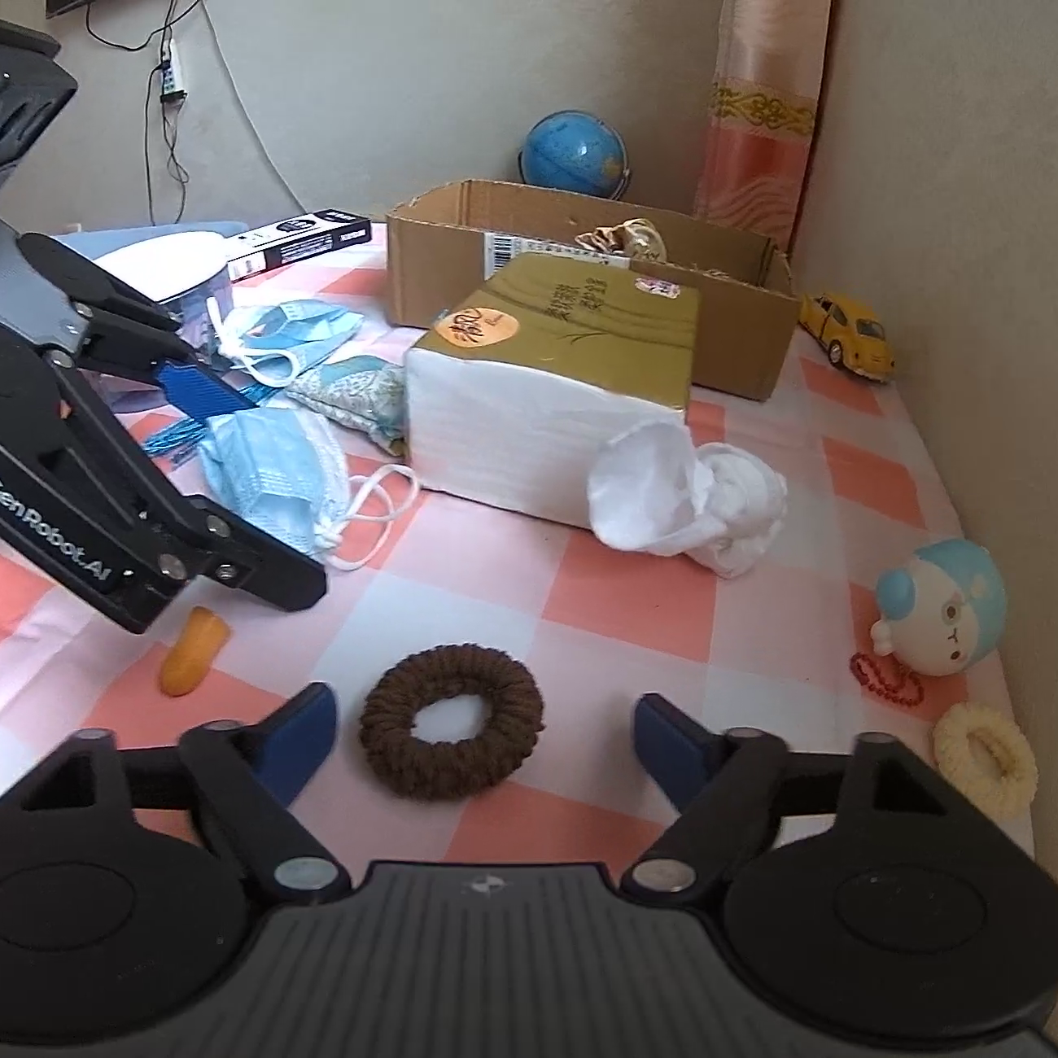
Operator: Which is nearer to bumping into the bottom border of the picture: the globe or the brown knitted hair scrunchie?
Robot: The brown knitted hair scrunchie.
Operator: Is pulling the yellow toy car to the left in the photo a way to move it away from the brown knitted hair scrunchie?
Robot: No.
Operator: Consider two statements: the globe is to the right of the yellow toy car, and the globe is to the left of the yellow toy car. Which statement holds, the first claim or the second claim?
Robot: The second claim.
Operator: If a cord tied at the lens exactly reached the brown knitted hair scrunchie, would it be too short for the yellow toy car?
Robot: Yes.
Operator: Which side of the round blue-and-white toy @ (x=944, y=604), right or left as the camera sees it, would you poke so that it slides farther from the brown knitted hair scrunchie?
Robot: Left.
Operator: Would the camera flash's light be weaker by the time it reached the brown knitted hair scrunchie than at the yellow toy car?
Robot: No.
